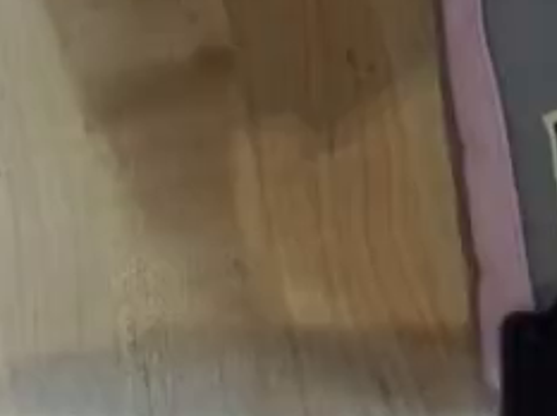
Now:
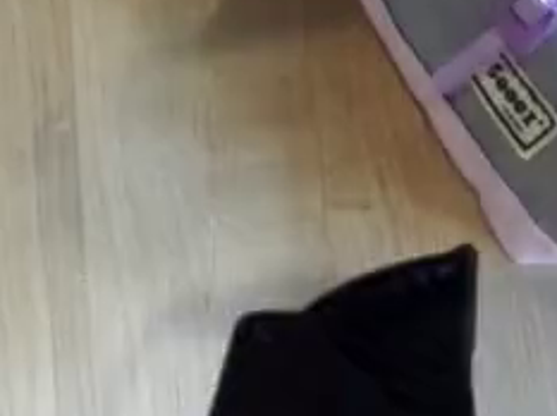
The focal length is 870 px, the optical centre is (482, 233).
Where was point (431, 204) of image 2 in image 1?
[456, 409]
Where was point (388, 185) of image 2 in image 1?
[394, 396]
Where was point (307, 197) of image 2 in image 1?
out of view
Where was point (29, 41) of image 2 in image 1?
out of view
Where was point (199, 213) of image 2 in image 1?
out of view
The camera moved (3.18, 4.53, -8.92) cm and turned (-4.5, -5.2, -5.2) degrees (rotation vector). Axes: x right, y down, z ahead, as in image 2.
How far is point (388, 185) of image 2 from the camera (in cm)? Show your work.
In image 1: (394, 396)
Lens distortion: small
Corrected for the turn = (394, 396) rotated by (4.5, 5.2, 5.2) degrees = (463, 321)
Disparity in y = 321 − 185 = 136 px
Pixels from centre = 321 − 233 = 88 px
Depth = (focal length × move down − pixels from centre × move ahead) / disparity = (870 × 4.53 − 88 × (-8.92)) / 136 = (3941.1 − (-784.96)) / 136 = 4726.06 / 136 = 34.8 cm
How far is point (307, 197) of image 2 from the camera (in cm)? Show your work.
In image 1: out of view, so can't triangulate
Depth ≈ 34.5 cm
